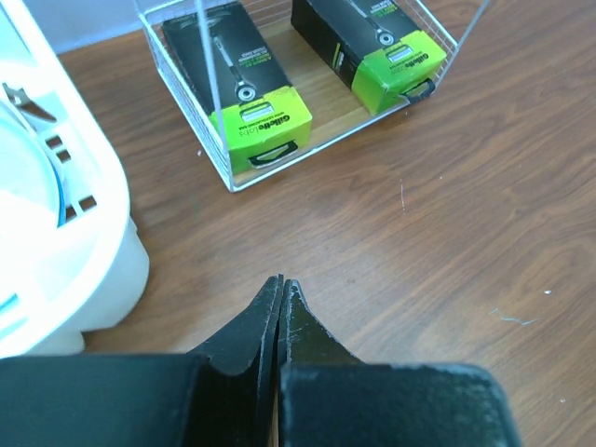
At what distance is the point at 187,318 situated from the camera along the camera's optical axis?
357 millimetres

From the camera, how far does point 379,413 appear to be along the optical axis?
31mm

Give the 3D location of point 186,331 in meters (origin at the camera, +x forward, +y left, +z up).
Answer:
(0.354, 0.115, -0.102)

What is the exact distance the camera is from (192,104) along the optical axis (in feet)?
1.267

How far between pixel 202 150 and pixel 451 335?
34.3 centimetres

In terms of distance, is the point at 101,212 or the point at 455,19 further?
the point at 455,19

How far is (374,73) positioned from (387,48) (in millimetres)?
42

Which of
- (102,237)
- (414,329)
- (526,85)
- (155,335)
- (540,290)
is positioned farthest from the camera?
(526,85)

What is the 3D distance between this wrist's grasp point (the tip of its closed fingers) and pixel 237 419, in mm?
95

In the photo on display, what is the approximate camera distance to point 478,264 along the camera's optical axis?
16.11 inches

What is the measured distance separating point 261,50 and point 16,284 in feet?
1.039

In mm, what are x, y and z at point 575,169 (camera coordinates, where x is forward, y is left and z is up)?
(469, -355, 74)

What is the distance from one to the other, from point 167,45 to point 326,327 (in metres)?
0.352

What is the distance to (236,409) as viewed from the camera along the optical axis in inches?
1.95

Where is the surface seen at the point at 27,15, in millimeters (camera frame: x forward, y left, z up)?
(260, 200, 152)

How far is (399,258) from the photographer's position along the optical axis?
402mm

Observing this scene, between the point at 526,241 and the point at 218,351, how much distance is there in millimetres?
450

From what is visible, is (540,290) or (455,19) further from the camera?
(455,19)

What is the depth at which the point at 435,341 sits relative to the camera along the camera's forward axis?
0.375 m

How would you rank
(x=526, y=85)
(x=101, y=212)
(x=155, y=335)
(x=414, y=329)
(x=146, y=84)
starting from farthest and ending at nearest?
(x=526, y=85) > (x=146, y=84) > (x=414, y=329) > (x=155, y=335) > (x=101, y=212)

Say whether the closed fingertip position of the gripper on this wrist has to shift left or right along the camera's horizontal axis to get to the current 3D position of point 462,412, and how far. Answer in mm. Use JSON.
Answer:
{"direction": "right", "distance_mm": 22}

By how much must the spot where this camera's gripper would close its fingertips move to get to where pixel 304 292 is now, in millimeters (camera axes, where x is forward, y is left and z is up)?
(230, -8, -45)

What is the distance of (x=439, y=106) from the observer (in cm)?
48.1

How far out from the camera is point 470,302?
393mm

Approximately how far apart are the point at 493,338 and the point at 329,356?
0.376m

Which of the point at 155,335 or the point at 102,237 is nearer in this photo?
the point at 102,237

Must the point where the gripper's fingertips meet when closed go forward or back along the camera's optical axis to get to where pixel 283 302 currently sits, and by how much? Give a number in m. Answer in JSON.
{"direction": "back", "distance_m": 0.034}
